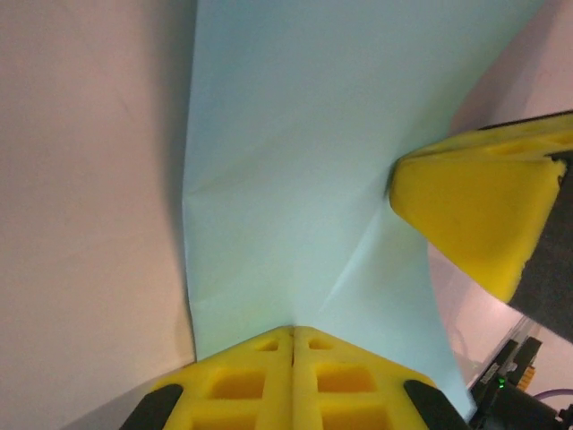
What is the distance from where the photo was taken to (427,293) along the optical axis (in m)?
0.148

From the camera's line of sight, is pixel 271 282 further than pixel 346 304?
No

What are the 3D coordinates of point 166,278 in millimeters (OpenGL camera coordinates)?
(-21, -11, -61)

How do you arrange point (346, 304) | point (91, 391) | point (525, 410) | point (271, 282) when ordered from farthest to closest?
point (525, 410)
point (346, 304)
point (271, 282)
point (91, 391)

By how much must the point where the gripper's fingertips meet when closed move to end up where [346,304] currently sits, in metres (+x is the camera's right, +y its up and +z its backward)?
(0.017, 0.007, -0.015)

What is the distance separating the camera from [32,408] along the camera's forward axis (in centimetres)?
5.2

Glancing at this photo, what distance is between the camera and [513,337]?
1.503ft

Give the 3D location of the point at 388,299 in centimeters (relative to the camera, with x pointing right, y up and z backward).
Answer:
(3.6, -3.0, -12.5)

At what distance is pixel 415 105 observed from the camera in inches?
3.76

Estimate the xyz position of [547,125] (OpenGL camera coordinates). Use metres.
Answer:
(0.074, 0.025, -0.099)

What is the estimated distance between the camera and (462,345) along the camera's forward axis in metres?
0.255

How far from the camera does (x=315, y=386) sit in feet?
0.206

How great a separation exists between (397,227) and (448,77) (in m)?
0.047

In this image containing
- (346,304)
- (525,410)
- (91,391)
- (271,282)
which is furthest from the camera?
(525,410)

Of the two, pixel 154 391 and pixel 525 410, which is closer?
pixel 154 391

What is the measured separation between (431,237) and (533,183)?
0.089 feet

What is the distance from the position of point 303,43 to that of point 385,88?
0.029 meters

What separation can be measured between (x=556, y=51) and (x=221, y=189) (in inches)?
7.62

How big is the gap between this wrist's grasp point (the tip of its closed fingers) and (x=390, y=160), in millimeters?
57

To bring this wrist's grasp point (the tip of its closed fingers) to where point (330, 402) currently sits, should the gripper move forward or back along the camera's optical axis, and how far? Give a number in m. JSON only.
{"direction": "back", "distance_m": 0.035}

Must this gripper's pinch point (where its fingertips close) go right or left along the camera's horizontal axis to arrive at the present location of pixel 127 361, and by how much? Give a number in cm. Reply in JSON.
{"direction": "left", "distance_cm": 3.0}

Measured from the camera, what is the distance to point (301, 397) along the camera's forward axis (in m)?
0.059

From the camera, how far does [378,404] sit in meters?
0.058

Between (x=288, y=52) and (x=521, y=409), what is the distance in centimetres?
44.3

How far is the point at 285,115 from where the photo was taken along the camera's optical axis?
6.8cm

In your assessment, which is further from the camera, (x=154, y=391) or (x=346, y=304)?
(x=346, y=304)
